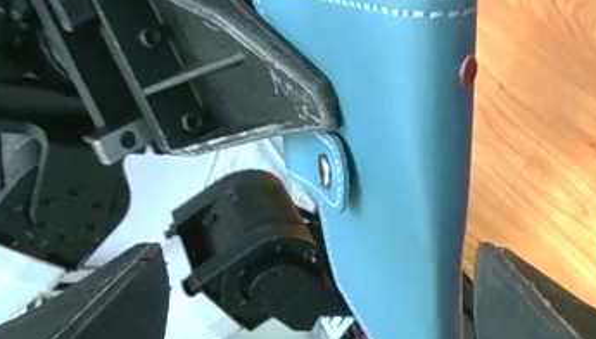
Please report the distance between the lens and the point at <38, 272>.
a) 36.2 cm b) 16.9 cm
a
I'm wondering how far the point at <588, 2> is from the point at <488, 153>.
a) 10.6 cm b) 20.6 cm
a
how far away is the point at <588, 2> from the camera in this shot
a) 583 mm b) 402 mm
b
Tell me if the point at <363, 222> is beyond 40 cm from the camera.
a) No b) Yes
a
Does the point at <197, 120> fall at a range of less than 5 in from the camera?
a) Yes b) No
b
